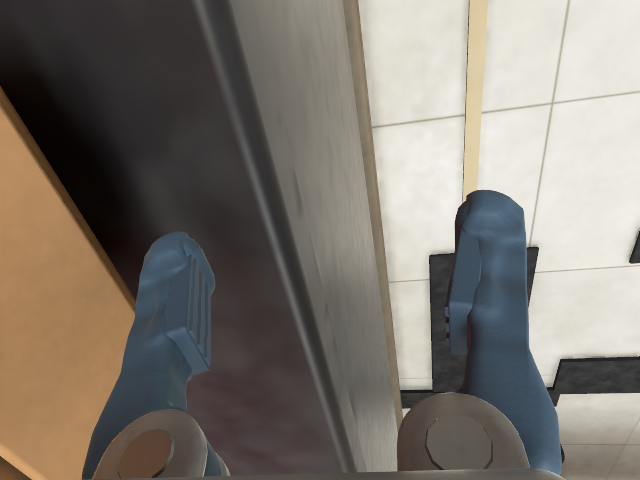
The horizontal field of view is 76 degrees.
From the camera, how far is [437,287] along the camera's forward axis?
58.30 inches

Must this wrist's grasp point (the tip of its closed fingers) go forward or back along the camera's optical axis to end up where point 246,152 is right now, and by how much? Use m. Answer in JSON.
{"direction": "forward", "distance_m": 0.038}

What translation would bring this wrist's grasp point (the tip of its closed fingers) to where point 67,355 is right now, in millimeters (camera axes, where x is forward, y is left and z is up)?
(1, 78, -35)

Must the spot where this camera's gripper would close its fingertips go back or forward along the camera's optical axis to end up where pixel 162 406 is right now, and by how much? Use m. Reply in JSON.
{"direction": "back", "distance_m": 0.043}

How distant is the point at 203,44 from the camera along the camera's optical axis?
5.39 inches

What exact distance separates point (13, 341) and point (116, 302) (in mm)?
35

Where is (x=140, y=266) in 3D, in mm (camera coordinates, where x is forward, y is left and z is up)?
(204, 89, -13)

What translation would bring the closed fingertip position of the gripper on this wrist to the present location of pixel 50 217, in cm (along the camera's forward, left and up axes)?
(-0.5, 7.9, 0.7)

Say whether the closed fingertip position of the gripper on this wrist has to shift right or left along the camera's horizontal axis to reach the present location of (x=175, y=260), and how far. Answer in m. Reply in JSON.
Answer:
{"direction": "left", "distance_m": 0.041}

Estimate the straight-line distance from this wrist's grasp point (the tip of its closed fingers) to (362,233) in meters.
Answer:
0.756

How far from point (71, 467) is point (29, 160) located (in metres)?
0.093

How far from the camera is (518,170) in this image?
119.5 centimetres

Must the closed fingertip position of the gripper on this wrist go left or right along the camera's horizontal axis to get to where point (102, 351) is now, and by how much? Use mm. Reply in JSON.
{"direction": "left", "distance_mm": 74}

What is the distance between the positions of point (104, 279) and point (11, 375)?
0.037 meters

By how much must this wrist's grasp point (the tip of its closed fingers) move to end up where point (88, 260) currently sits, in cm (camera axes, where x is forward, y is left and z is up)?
(0.7, 7.5, -0.6)

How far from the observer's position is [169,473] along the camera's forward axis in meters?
0.065

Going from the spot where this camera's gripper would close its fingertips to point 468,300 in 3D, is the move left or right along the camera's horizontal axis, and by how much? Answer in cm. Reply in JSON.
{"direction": "right", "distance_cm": 2.8}

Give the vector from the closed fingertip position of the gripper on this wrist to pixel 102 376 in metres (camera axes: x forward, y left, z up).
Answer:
(0.014, 0.074, -0.045)

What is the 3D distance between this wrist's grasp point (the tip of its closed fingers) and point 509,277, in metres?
0.053

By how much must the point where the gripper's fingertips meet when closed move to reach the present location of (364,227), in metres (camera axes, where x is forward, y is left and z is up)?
(0.825, -0.101, 0.029)
